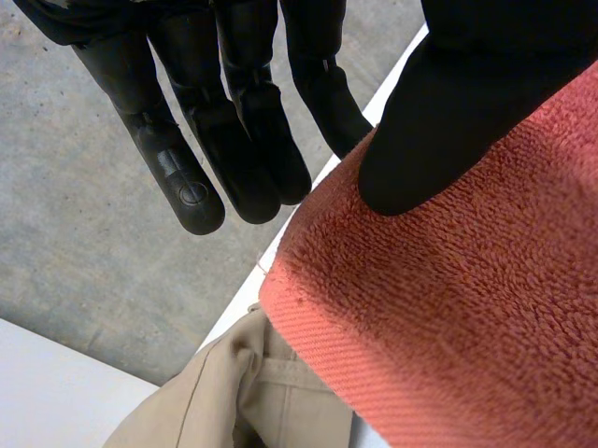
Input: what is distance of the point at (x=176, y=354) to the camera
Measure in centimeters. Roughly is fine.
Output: 56 cm
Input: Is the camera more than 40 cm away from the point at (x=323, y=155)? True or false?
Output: true
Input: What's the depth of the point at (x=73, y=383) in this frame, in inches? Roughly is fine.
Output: 18 in
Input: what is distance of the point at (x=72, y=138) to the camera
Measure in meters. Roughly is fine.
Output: 0.47 m
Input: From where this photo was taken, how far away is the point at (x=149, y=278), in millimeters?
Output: 526 mm
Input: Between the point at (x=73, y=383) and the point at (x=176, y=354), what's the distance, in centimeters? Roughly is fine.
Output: 14 cm
